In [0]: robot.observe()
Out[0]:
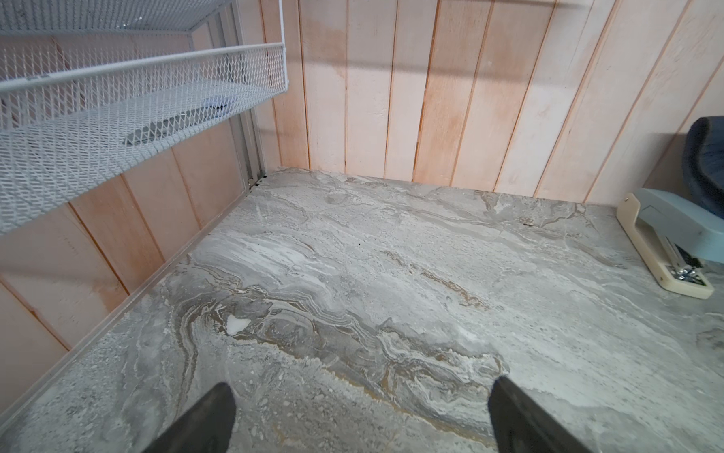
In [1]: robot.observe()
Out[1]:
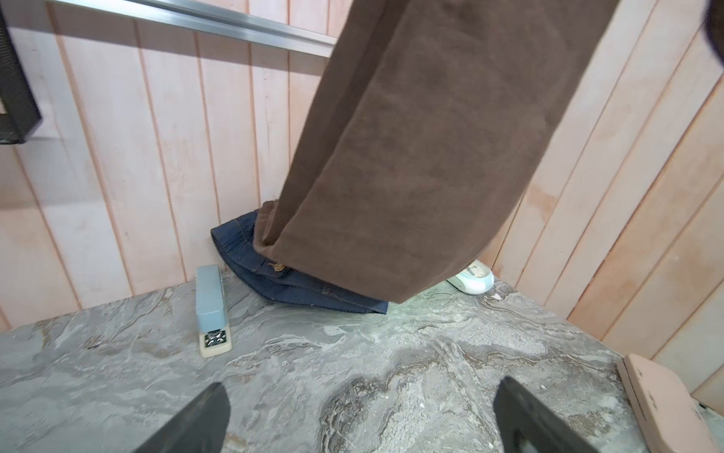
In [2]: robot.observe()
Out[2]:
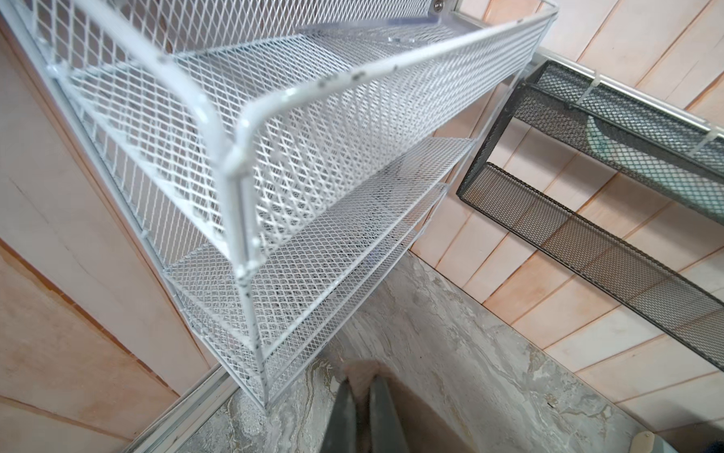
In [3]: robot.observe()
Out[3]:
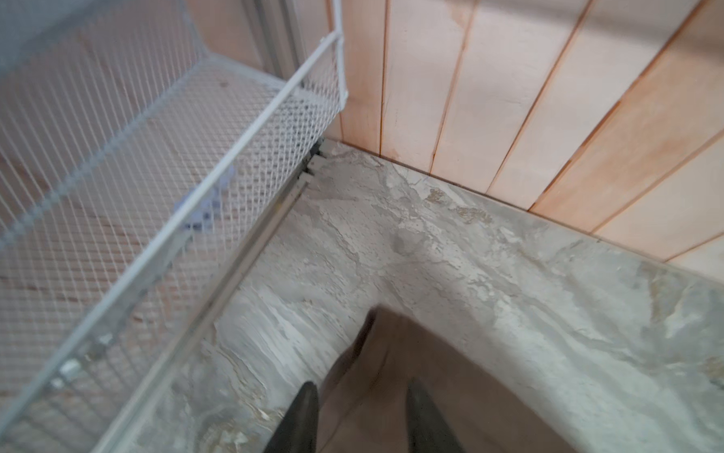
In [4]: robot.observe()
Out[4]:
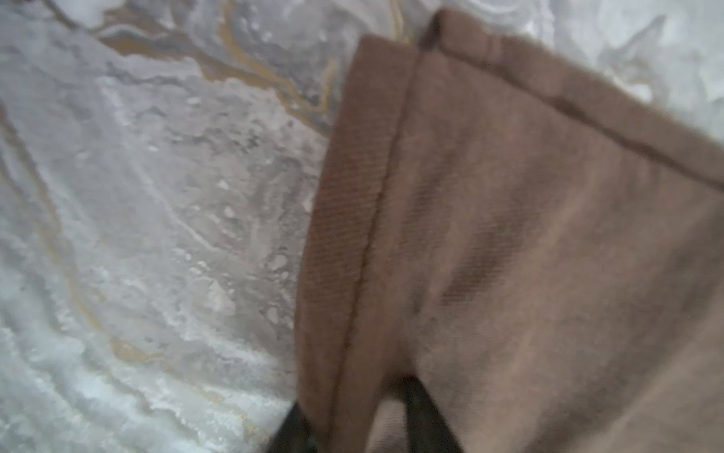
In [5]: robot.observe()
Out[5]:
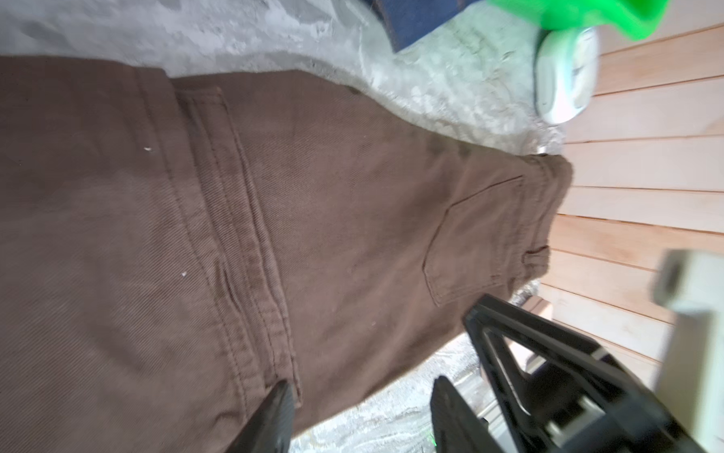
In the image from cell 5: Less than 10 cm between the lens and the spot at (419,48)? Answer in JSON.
{"value": false}

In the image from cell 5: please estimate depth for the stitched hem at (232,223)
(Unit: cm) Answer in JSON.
{"value_cm": 16.6}

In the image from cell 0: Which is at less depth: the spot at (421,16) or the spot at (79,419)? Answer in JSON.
{"value": "spot at (79,419)"}

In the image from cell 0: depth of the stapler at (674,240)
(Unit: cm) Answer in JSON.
{"value_cm": 28.8}

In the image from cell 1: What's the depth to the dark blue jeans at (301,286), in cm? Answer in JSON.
{"value_cm": 38.5}

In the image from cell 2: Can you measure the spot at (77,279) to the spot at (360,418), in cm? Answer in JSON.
{"value_cm": 24.4}

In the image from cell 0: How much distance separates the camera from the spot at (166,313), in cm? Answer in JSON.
{"value_cm": 24.1}

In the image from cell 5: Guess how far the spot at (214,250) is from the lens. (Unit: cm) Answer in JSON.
{"value_cm": 16.2}

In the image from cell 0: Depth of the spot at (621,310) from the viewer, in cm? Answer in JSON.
{"value_cm": 26.0}

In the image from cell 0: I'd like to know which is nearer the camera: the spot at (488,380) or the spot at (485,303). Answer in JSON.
{"value": "spot at (488,380)"}

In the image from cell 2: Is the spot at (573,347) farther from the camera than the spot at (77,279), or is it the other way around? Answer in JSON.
{"value": "spot at (573,347)"}

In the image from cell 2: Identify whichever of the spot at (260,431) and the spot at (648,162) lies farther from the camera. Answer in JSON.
{"value": "spot at (260,431)"}

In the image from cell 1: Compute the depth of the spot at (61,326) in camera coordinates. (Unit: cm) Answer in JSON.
{"value_cm": 36.8}

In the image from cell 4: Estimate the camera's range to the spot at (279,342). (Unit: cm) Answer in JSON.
{"value_cm": 8.7}

